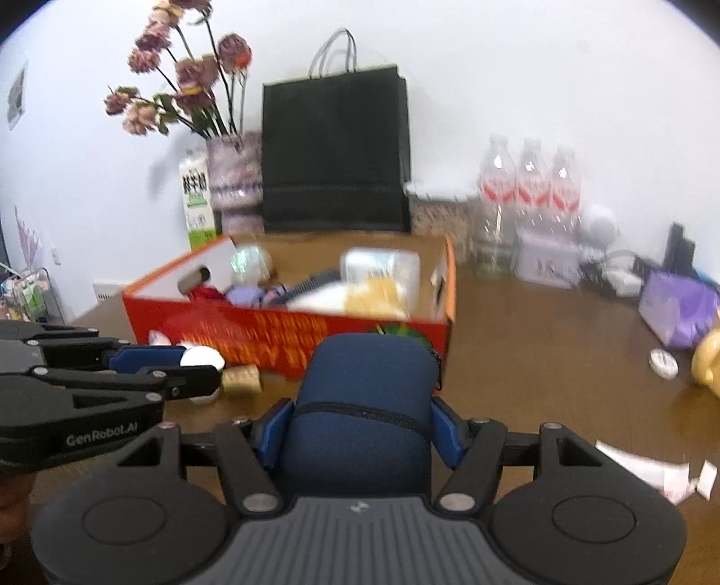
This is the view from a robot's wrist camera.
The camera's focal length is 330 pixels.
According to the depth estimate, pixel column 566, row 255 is 0.440 m from the camera.
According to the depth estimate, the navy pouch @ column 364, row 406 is 0.123 m from the camera.
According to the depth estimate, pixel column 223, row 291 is 0.446 m from the camera.
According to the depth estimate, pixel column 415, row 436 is 0.117 m from the camera.
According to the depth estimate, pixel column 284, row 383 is 0.280 m from the camera.
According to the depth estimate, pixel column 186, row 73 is 0.376 m from the camera.
